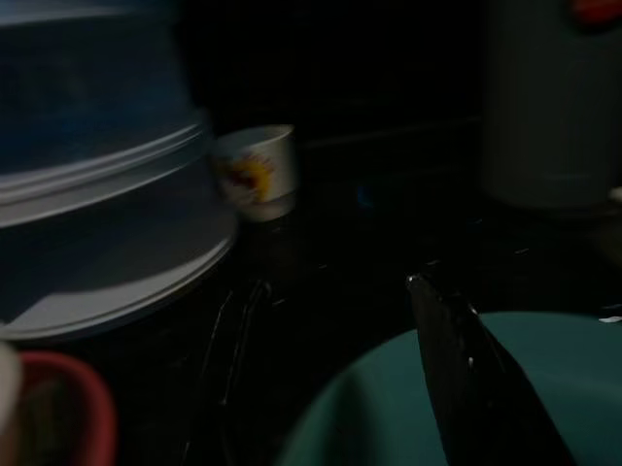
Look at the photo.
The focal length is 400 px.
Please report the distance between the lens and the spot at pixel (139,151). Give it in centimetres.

26.4

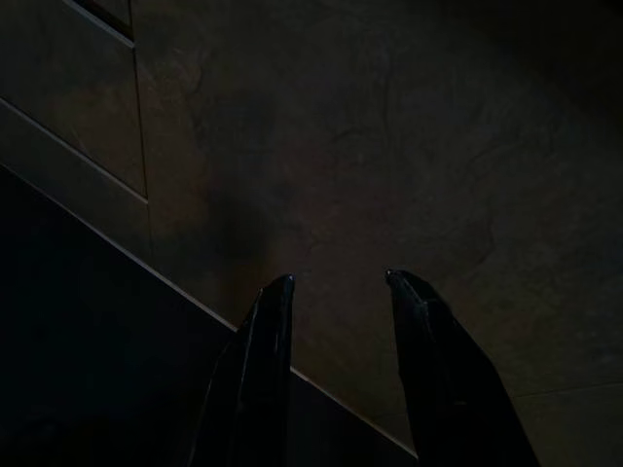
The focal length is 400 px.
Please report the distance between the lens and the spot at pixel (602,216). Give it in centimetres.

19.6

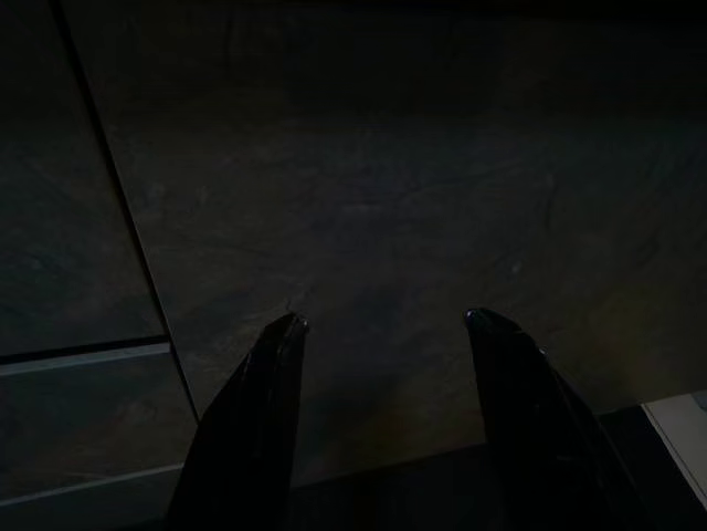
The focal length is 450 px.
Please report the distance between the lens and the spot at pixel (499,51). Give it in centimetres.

14.8

